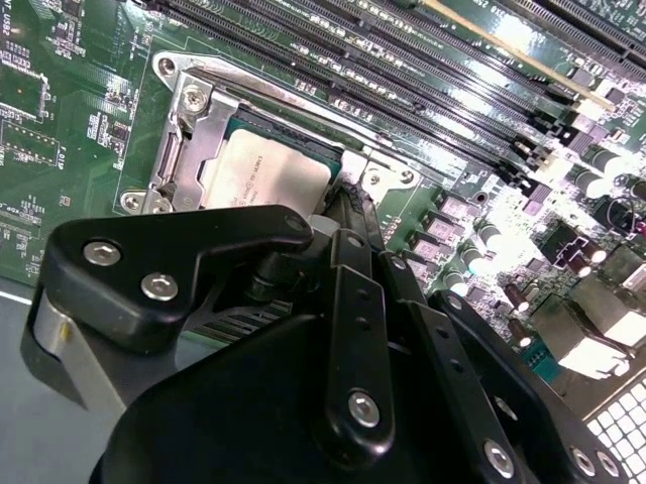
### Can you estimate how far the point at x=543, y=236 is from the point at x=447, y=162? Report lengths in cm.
5.7 centimeters

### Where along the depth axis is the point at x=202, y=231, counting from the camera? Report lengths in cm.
9.3 centimeters

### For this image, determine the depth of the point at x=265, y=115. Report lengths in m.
0.141 meters

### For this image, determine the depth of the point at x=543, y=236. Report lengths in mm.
170 millimeters

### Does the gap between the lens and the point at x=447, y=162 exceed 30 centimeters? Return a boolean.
false

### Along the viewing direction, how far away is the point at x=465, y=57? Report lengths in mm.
133 millimeters

